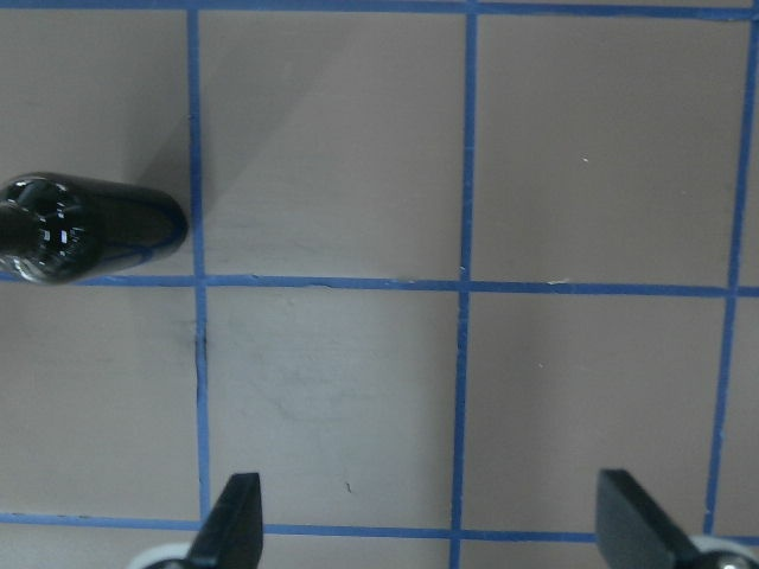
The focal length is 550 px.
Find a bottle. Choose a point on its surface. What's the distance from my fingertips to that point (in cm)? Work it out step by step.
Where the fingertips would meet: pixel (425, 483), depth ≈ 16.0 cm
Bottle: pixel (69, 228), depth ≈ 33.7 cm
Ahead = object depth - fingertip depth = 33.7 - 16.0 = 17.7 cm
Right of the fingertips ≈ -20.6 cm
Down from the fingertips ≈ -9.3 cm
Straight-line distance = sqrt(ahead^2 + right^2 + down^2) = sqrt(17.7^2 + (-20.6)^2 + (-9.3)^2) = 28.7 cm
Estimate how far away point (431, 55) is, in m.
0.473
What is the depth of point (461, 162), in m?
0.484
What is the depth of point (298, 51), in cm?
47.5
